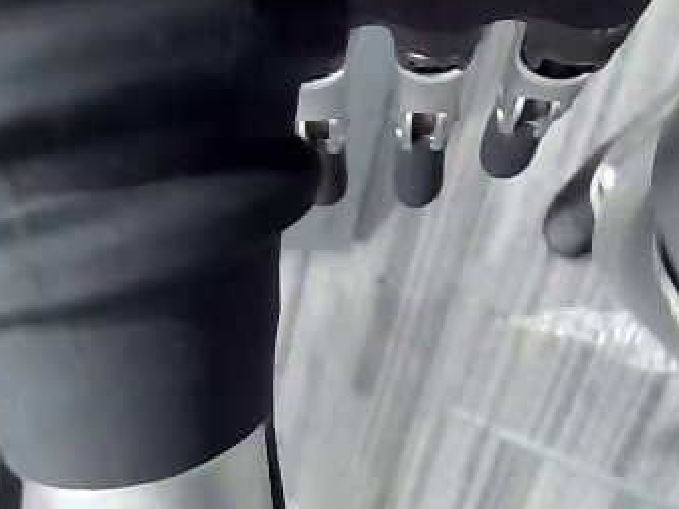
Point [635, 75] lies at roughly 58.7 centimeters from the camera.
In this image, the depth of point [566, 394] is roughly 61.8 centimeters.
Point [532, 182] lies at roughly 63.0 centimeters from the camera.
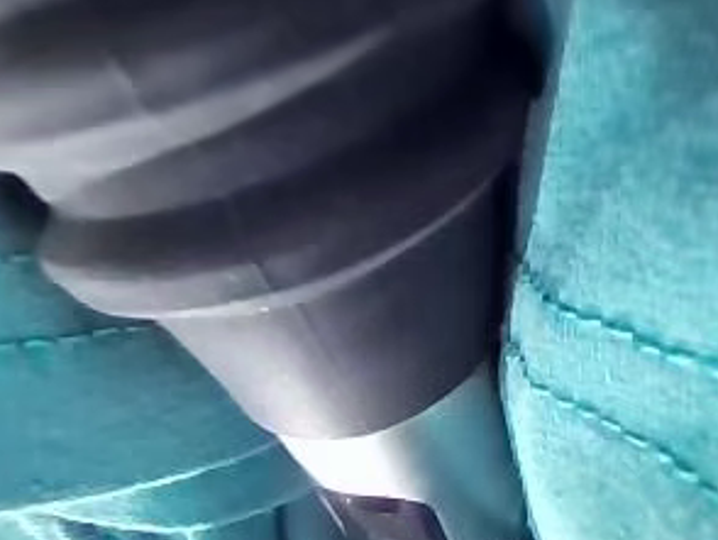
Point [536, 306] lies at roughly 6.8 centimeters from the camera.
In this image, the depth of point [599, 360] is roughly 6.7 centimeters.
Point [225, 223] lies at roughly 6.9 centimeters from the camera.
